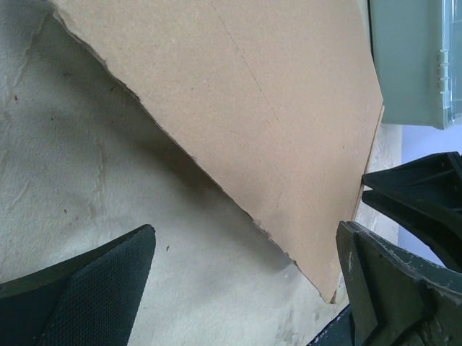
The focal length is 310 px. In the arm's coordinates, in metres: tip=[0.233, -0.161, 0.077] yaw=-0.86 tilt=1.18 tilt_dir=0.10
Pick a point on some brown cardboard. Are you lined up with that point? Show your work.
Brown cardboard: at (245, 71)
Going straight down, the gripper lands at: (160, 216)
Error right in the picture ≈ 0.004 m
Error up in the picture ≈ 0.077 m
Picture right, in the arm's axes = (cos(yaw), sin(yaw)) = (cos(-0.86), sin(-0.86)) = (0.652, -0.758)
Picture up, in the arm's axes = (-sin(yaw), cos(yaw)) = (0.758, 0.652)
Move = error right × picture right + error up × picture up = 0.004 × (0.652, -0.758) + 0.077 × (0.758, 0.652) = (0.061, 0.047) m
Target = tip + move = (0.233, -0.161) + (0.061, 0.047) = (0.294, -0.114) m
Distance to move = √(0.061² + 0.047²) = 0.077 m
Lined up (within 0.02 m)? 0.077 ≥ 0.02, so no
